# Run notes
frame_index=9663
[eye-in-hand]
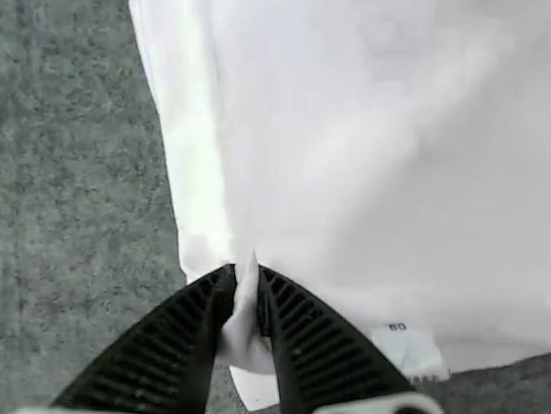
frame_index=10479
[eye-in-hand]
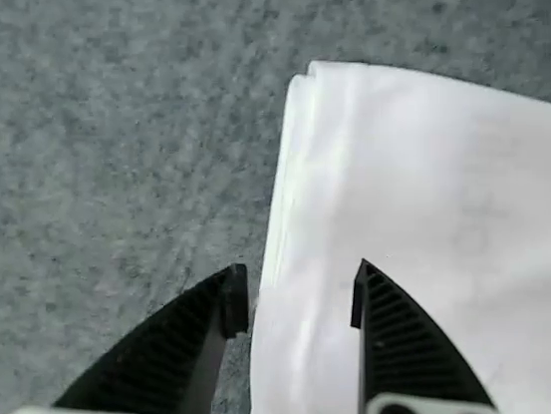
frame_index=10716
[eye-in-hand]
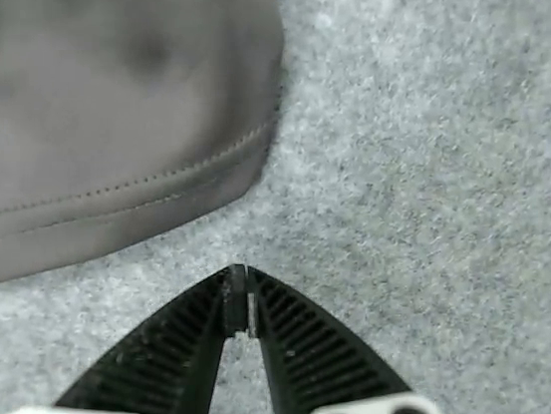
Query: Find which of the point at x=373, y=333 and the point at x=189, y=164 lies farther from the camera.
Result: point at x=373, y=333
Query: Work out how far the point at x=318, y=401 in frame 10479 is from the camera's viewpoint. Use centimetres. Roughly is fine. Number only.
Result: 18
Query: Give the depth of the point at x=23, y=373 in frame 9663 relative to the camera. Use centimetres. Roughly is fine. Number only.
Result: 16
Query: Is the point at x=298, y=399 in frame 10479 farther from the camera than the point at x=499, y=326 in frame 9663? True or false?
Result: True
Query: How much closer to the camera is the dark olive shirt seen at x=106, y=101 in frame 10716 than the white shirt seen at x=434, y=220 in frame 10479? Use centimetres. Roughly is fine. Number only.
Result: 6
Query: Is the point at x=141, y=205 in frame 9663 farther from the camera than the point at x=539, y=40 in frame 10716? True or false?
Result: True
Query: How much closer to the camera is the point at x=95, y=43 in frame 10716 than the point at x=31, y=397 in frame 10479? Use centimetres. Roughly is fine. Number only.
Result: 7
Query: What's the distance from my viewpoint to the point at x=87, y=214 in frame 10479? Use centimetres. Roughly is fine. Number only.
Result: 17
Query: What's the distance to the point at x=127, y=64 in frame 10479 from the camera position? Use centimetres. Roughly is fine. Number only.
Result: 16
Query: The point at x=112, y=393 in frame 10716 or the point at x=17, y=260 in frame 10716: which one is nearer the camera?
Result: point at x=112, y=393 in frame 10716
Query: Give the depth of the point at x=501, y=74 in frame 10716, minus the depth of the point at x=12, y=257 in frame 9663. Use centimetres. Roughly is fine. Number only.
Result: -3
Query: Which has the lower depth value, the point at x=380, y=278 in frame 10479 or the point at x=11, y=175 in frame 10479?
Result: point at x=380, y=278 in frame 10479
